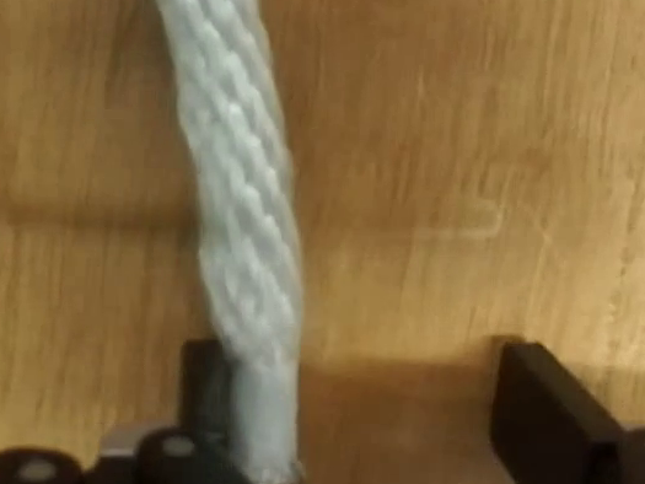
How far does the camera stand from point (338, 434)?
0.172m

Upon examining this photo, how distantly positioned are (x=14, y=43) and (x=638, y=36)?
0.366 ft

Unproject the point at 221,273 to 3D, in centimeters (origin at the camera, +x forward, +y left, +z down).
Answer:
(15.5, 1.8, 0.5)

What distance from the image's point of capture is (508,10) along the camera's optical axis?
0.169 metres

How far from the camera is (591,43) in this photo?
0.563ft

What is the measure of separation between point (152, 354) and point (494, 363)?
0.064m

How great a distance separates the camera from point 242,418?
15.7cm

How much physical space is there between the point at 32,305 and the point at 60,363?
12 millimetres

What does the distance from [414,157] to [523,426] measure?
0.052 metres

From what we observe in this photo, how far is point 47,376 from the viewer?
16.4 cm

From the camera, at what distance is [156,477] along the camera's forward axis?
0.373 ft

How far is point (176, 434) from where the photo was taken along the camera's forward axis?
123 mm

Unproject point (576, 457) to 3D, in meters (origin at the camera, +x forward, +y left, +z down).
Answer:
(0.138, -0.037, 0.032)

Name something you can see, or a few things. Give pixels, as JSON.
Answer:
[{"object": "rope", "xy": [229, 101]}]

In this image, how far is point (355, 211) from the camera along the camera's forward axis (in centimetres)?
16.9
